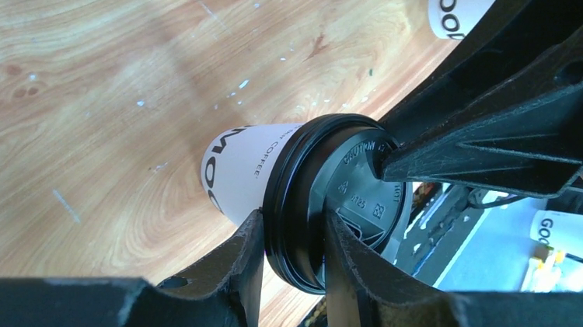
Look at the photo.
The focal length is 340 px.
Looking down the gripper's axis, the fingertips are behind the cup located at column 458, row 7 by 0.247 m.
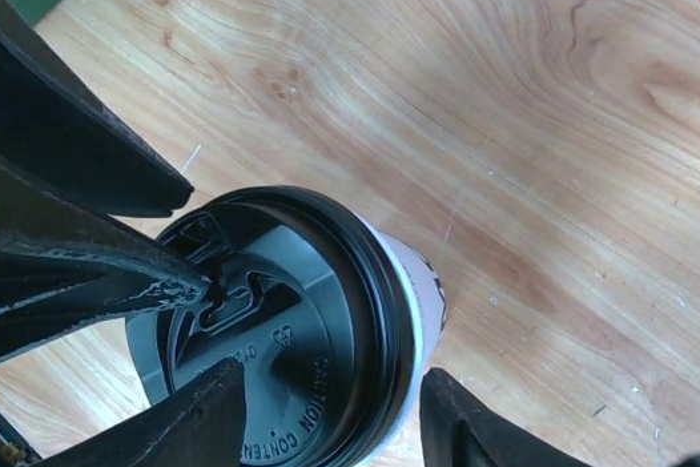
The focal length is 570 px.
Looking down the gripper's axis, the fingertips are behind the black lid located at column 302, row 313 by 0.014 m.
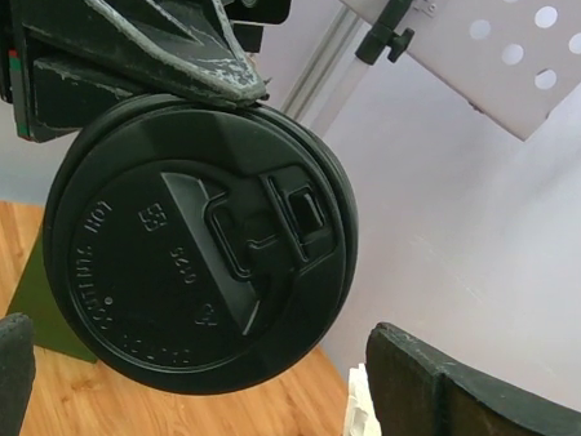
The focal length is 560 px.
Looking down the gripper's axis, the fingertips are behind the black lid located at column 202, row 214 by 0.021 m.
